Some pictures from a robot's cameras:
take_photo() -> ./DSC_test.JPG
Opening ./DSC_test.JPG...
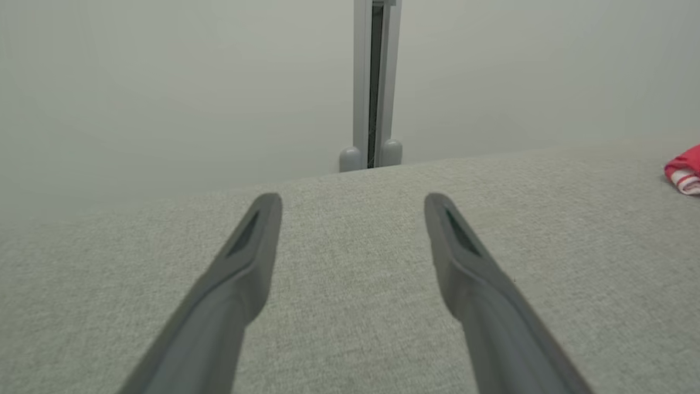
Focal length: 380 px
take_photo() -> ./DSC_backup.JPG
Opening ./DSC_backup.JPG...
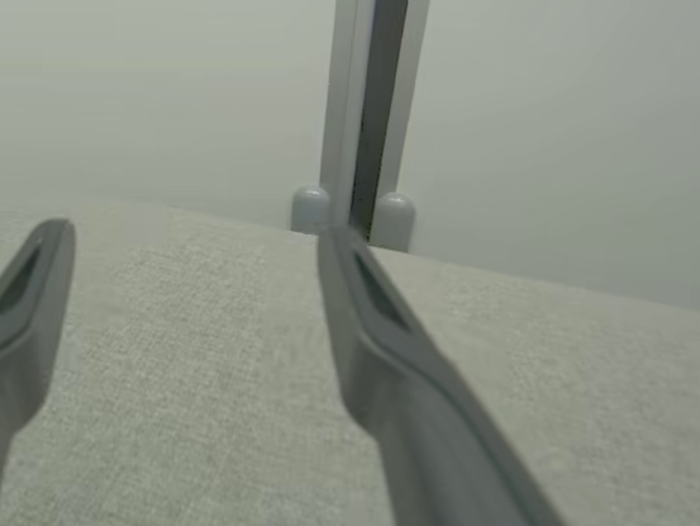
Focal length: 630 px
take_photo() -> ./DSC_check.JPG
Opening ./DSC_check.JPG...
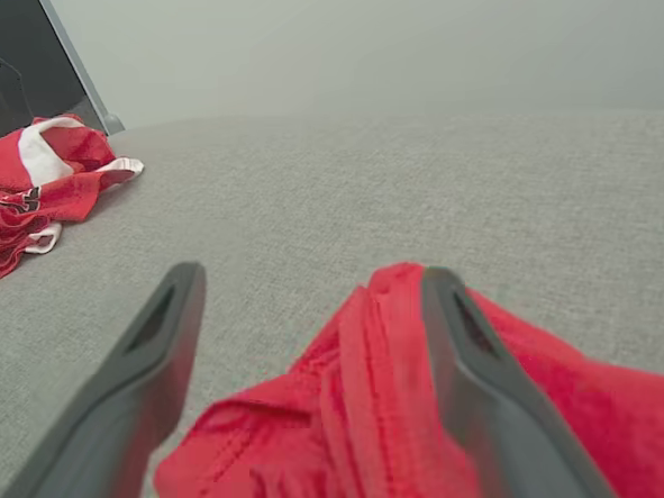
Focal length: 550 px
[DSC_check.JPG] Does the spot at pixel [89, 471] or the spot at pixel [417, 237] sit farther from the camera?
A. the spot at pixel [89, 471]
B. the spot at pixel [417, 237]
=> B. the spot at pixel [417, 237]
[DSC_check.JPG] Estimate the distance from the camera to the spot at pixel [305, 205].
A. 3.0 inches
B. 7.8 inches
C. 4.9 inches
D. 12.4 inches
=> D. 12.4 inches
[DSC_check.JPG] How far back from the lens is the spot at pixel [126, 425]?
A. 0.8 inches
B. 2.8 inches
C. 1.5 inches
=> B. 2.8 inches
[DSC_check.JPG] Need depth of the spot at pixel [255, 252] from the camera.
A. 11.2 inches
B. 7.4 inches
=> A. 11.2 inches
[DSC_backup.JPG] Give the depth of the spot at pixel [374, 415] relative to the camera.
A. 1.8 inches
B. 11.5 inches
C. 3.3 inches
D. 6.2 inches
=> C. 3.3 inches
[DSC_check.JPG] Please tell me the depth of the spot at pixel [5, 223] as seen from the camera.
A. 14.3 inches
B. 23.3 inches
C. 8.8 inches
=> A. 14.3 inches
